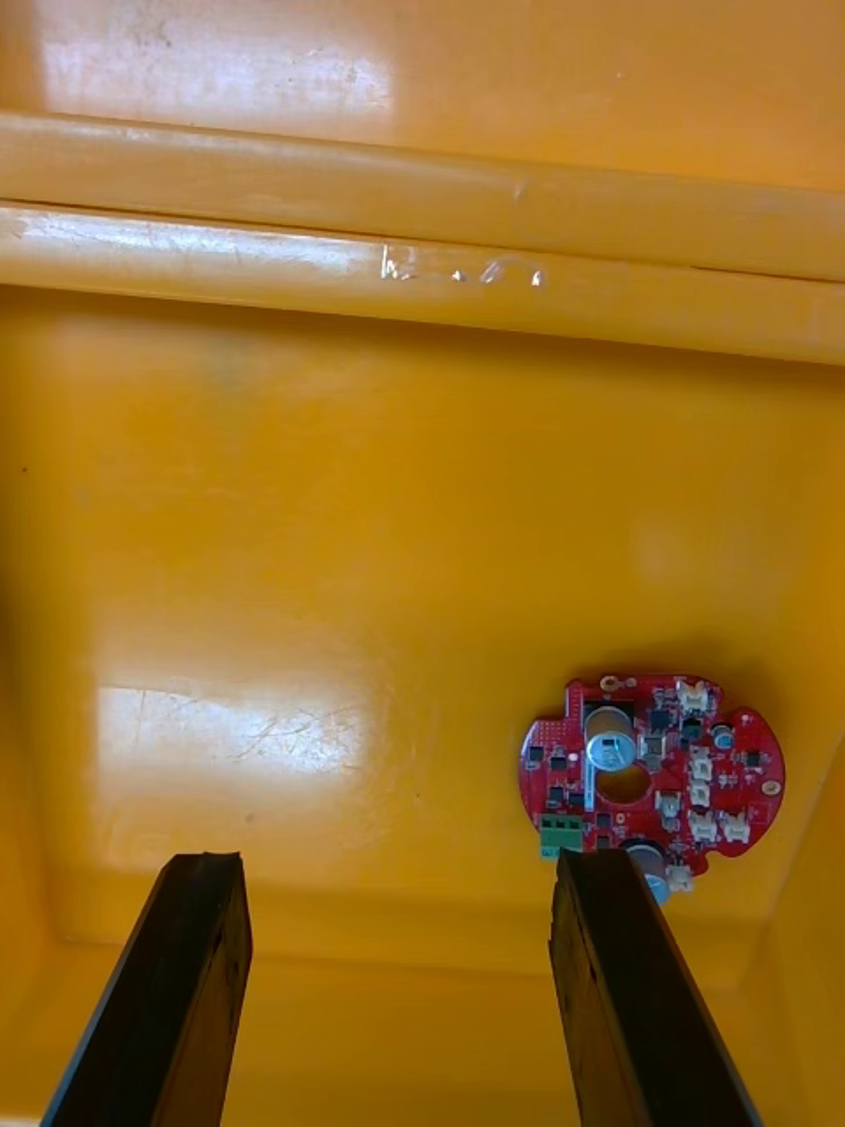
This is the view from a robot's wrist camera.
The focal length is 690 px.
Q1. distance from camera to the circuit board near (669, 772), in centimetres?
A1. 24.4 cm

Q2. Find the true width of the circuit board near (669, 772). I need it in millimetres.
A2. 94 mm

